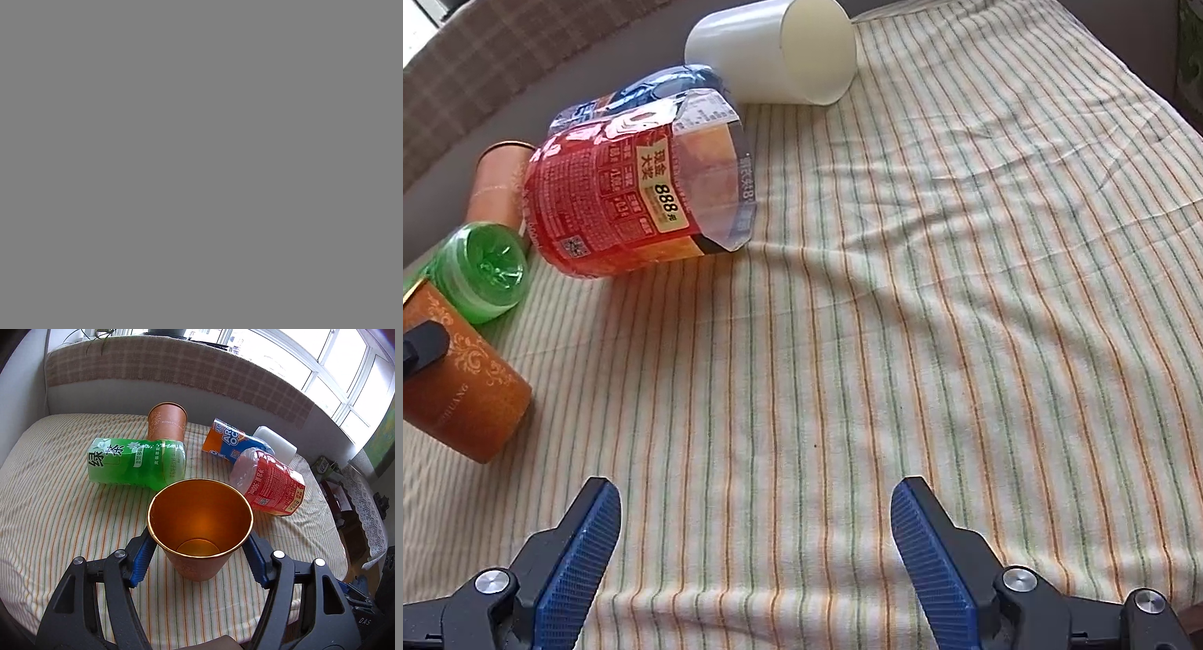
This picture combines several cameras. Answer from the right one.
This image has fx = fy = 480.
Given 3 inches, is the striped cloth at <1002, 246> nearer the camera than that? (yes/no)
no

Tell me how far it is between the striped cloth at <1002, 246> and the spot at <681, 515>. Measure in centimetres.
16.2 centimetres

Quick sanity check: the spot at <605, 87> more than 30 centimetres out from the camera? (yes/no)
yes

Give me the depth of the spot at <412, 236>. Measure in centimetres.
53.7 centimetres

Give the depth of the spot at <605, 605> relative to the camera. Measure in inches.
5.9 inches

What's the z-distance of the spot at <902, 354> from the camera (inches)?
6.8 inches

